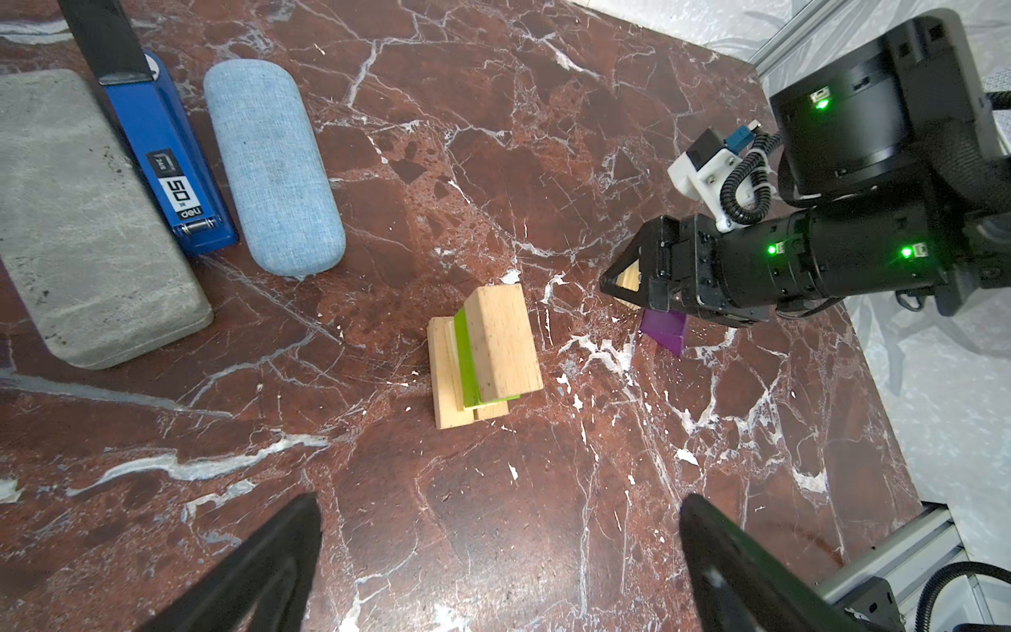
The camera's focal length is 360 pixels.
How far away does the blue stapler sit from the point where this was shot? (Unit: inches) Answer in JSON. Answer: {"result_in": 8.4}
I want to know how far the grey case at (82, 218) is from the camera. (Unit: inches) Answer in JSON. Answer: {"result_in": 7.8}
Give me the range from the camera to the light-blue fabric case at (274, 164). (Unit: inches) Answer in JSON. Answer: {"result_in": 9.5}
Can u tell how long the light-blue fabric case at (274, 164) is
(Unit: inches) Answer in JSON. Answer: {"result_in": 6.2}
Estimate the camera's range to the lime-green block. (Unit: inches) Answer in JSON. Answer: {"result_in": 9.2}
